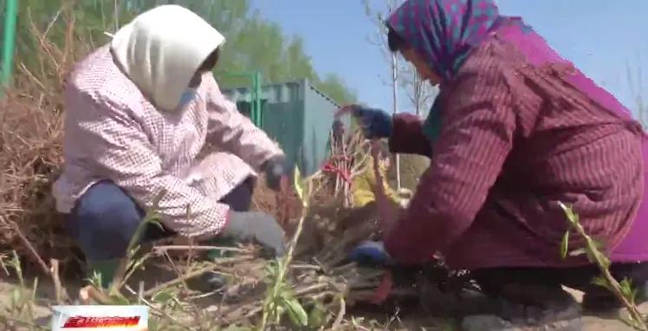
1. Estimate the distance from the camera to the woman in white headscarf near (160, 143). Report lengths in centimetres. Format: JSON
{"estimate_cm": 404}
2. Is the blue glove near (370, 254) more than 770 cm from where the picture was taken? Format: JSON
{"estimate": false}
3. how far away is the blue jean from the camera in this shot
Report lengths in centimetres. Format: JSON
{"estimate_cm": 384}
